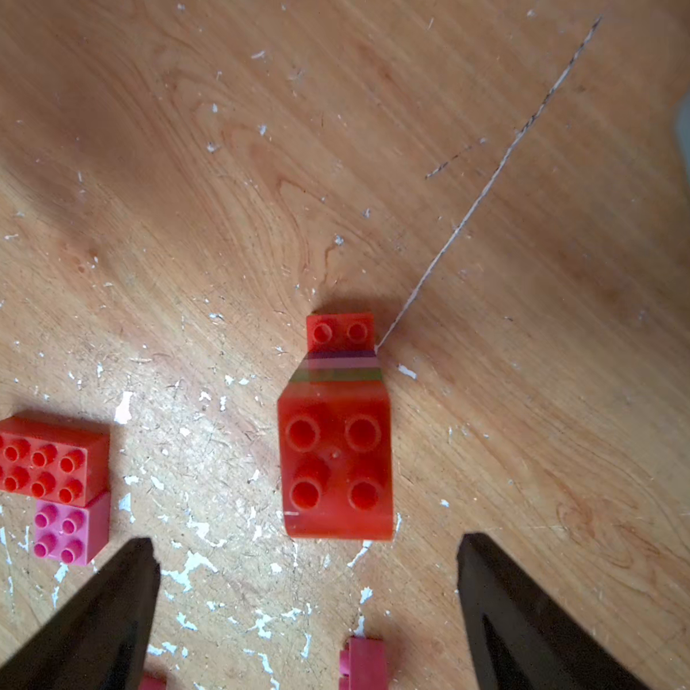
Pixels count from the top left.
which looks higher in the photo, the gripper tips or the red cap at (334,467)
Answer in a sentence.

The red cap at (334,467) is higher in the photo.

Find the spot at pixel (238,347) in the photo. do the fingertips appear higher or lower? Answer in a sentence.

In the photo, the fingertips appear lower than the spot at pixel (238,347).

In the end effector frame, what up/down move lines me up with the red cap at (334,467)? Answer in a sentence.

Aligning the fingers with the red cap at (334,467), as seen in the wrist camera, takes a vertical move of 11 millimetres up.

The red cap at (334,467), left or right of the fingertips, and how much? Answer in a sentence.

The side offset from the fingertips to the red cap at (334,467) works out to 7 millimetres right.

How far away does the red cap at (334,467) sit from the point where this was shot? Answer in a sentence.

From the viewpoint of this photo, the red cap at (334,467) is 106 millimetres away.

